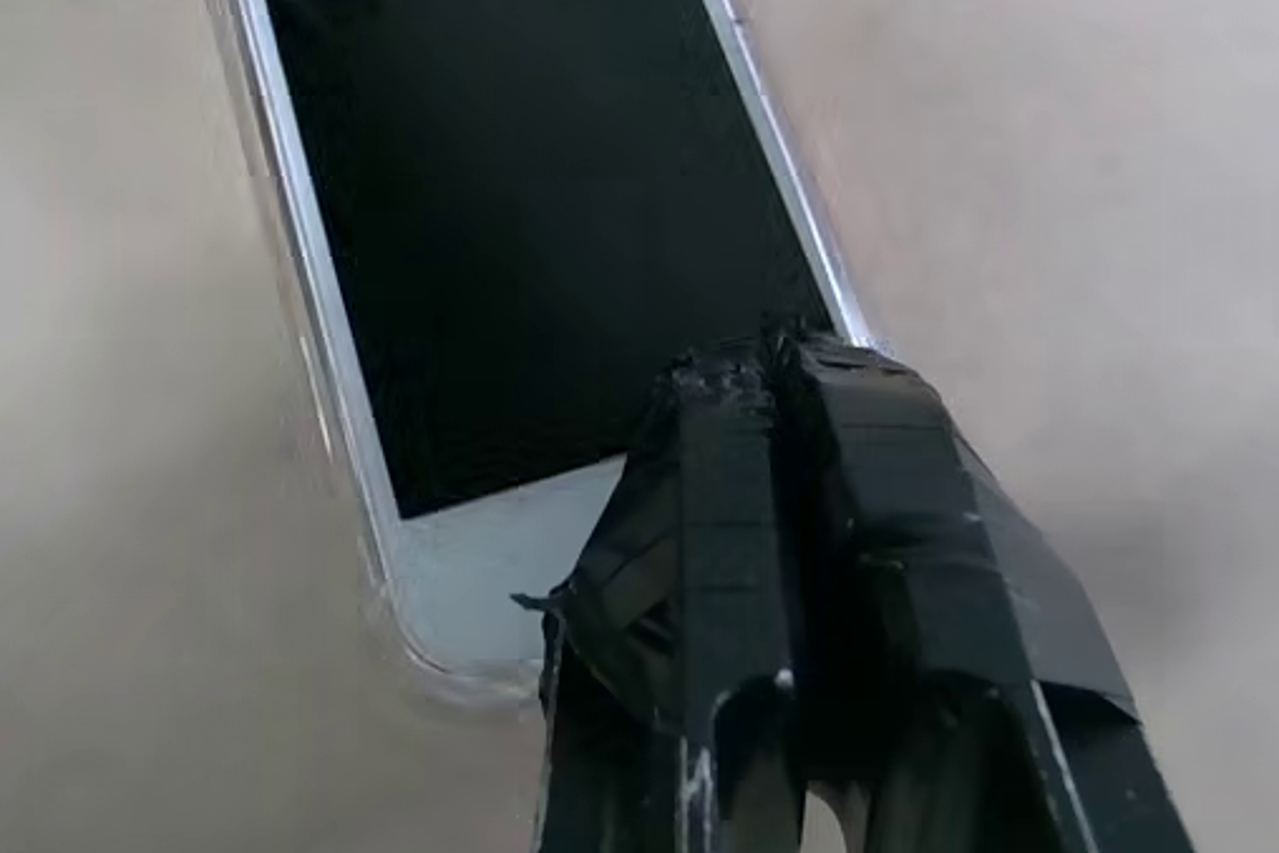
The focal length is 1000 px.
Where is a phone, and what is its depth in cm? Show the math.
Location: (524, 169)
Edges: (286, 255), (756, 74)
Size in the image = √((756 − 286)² + (255 − 74)²) = 504 px
Actual size ≈ 5.7 cm
Distance from the camera = focal length × actual size ÷ size in the image = 1000 × 5.7 ÷ 504 = 11.3 cm
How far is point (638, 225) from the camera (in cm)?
10.9
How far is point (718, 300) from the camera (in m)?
0.11
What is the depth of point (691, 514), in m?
0.06
